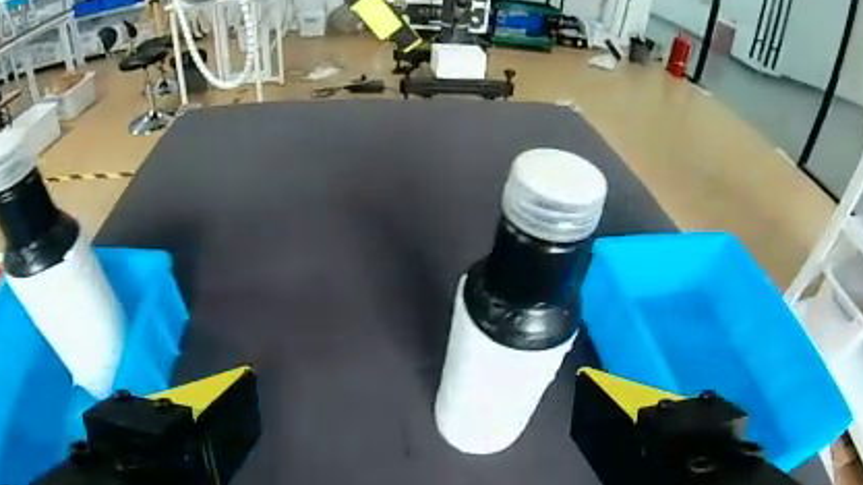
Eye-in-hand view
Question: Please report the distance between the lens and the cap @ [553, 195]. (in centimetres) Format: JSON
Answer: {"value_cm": 15.7}

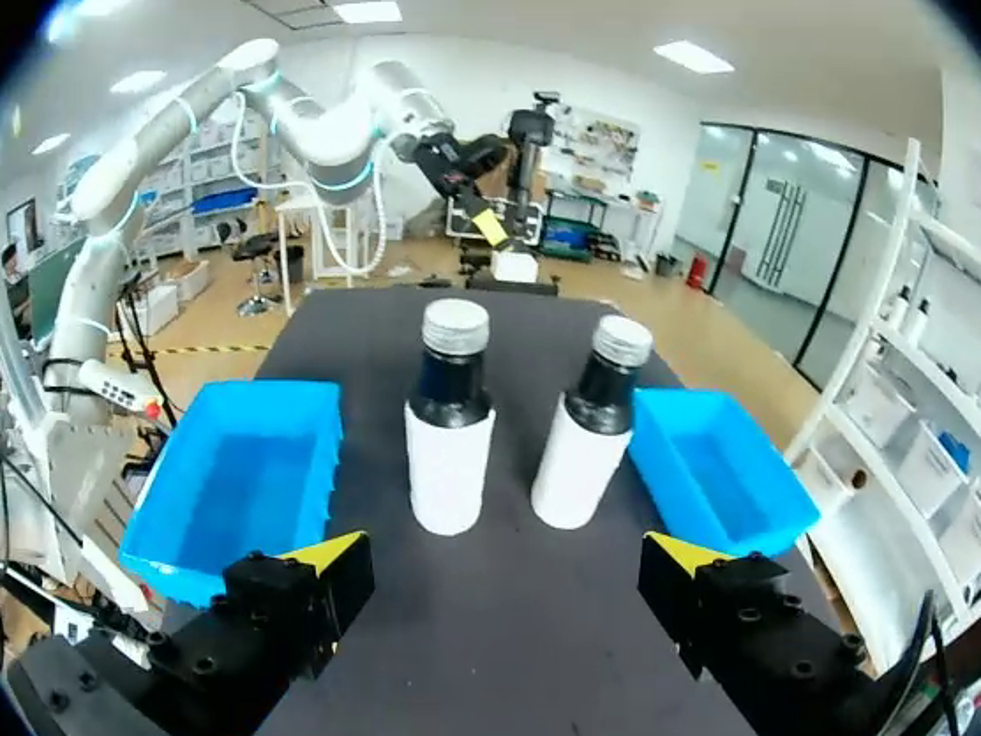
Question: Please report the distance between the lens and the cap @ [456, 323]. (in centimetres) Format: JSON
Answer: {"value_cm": 20.9}

